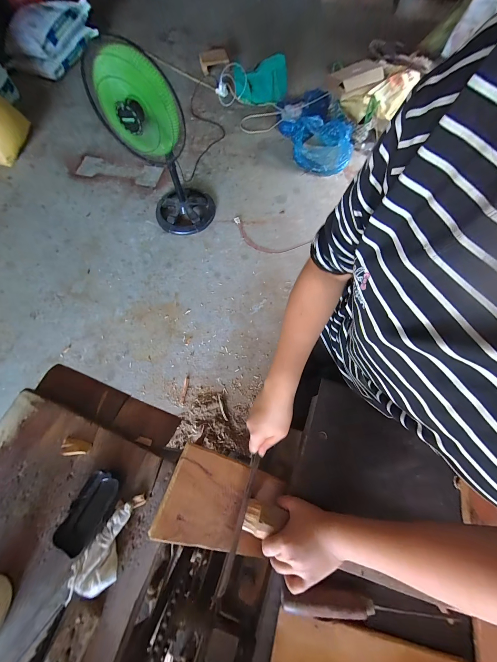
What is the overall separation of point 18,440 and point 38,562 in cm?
18.8

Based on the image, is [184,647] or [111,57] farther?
[111,57]

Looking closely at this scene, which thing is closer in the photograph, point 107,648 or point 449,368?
point 449,368

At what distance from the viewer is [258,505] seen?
17.05 inches

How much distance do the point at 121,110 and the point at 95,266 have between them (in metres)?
0.879

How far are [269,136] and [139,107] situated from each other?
1533mm

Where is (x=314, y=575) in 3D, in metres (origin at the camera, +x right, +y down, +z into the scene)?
(0.099, 0.367, 0.373)

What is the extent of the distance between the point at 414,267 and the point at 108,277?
172.2 cm

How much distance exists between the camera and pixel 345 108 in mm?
1879

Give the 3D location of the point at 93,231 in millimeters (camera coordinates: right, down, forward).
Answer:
(-1036, -666, 1669)

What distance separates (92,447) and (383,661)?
1.816ft

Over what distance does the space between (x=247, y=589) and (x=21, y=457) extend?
46.2 centimetres

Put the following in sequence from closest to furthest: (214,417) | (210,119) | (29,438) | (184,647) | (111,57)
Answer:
(29,438), (184,647), (111,57), (214,417), (210,119)

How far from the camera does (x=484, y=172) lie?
160mm

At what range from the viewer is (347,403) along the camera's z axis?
1.636 feet

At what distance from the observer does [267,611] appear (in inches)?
16.16

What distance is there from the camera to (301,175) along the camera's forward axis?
6.369ft

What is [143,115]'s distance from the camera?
1.038 meters

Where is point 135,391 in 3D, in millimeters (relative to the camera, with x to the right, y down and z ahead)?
(-600, 323, 1324)

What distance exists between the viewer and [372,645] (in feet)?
1.229

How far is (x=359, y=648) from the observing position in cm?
37.5

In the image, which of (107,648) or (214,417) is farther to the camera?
(214,417)

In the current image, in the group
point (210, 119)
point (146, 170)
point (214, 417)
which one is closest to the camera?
point (214, 417)
